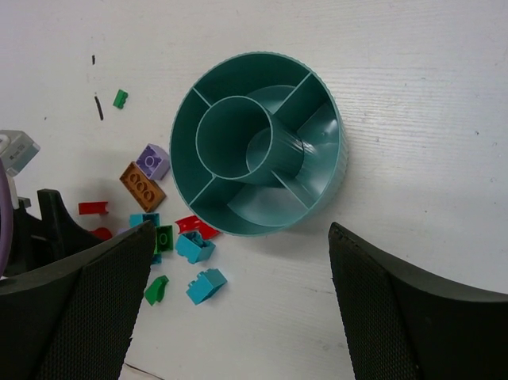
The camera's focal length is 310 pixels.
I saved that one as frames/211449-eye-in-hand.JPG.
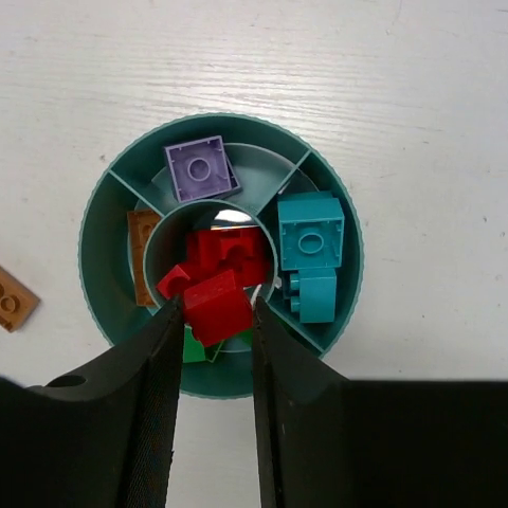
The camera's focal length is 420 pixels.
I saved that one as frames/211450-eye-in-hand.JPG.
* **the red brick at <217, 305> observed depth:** 13.5 cm
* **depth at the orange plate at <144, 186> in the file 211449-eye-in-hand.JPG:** 39.1 cm
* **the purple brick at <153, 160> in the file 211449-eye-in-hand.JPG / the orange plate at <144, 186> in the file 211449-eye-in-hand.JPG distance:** 3.8 cm
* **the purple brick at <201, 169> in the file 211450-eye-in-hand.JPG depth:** 23.4 cm
